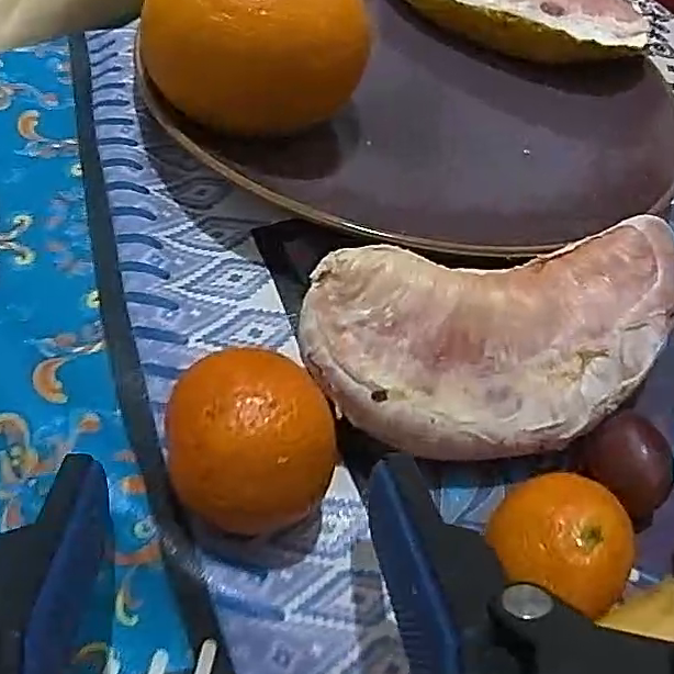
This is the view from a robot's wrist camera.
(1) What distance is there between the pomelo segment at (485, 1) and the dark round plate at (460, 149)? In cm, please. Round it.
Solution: roughly 7 cm
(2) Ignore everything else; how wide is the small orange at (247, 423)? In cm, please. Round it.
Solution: 3 cm
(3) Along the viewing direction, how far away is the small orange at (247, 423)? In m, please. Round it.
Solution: Depth: 0.12 m.
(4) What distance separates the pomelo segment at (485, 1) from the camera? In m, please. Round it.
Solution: Depth: 0.23 m.
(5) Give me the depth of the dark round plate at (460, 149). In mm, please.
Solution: Roughly 205 mm.
